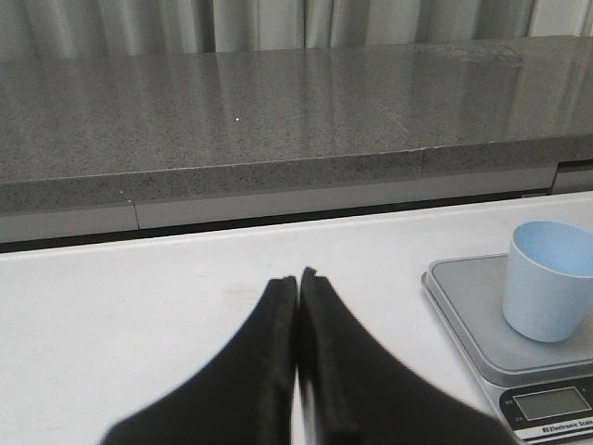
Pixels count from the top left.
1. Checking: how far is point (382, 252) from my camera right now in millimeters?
563 millimeters, roughly.
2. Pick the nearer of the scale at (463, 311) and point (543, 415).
The closer one is point (543, 415).
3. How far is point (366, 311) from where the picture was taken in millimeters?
Around 476 millimeters.
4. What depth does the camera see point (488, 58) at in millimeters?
Depth: 1025 millimeters.
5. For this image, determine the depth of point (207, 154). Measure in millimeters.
Roughly 590 millimeters.
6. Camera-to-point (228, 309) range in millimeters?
481 millimeters from the camera.
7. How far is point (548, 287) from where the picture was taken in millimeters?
About 362 millimeters from the camera.
